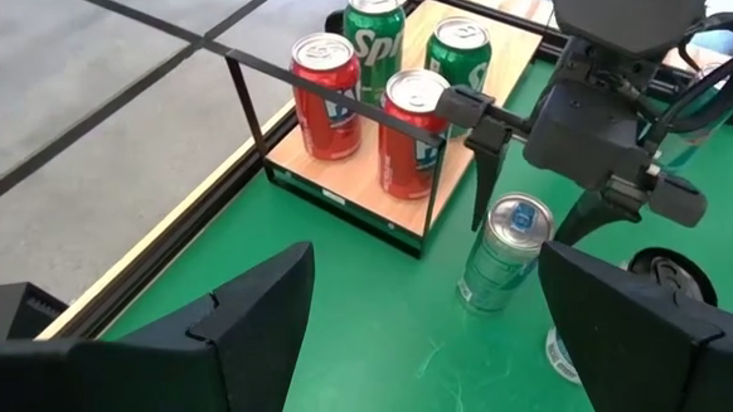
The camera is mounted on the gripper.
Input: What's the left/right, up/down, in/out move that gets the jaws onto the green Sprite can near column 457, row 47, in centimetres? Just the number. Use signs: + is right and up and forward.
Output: (+5.3, +5.0, +31.7)
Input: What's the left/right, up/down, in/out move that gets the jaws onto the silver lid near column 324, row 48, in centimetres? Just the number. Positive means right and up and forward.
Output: (-7.3, +4.9, +30.1)
